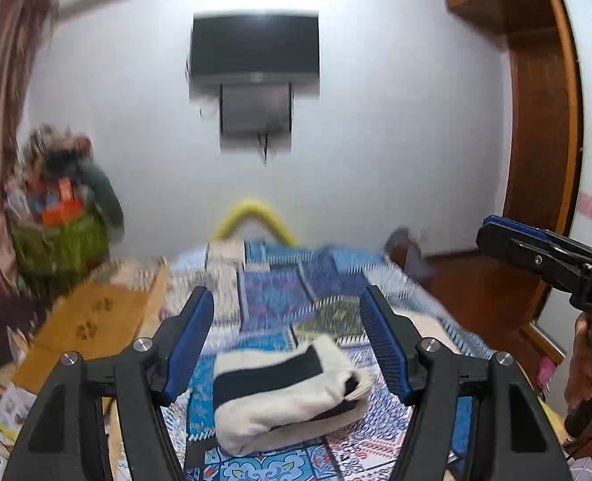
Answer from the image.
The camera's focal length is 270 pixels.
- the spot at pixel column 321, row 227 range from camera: 1.78 m.
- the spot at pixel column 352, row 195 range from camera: 1.73 m.
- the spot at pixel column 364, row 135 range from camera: 1.59 m.
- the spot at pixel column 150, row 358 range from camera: 0.07 m.
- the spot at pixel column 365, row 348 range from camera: 0.50 m.
